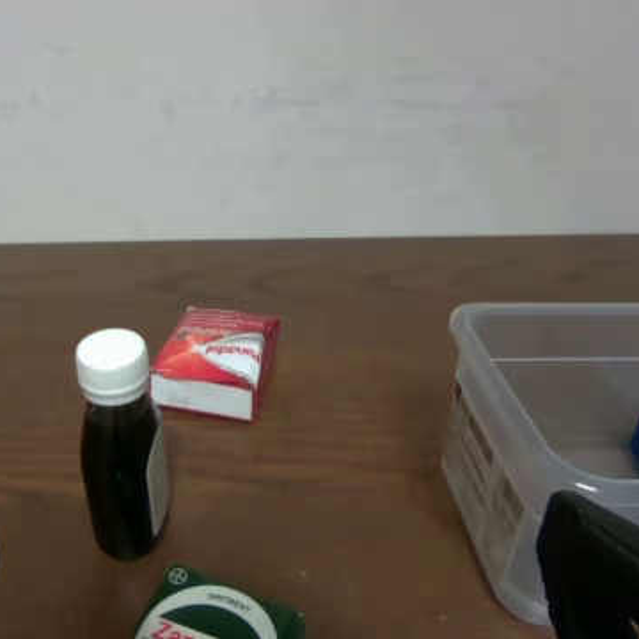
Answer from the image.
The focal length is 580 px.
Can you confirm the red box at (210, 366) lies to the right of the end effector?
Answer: No.
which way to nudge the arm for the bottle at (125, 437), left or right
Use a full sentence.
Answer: Relative to my fingers, the bottle at (125, 437) is on my left.
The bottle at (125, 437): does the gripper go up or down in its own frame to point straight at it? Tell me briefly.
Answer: Move the gripper down.
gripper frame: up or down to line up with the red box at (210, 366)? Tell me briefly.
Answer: Move down.
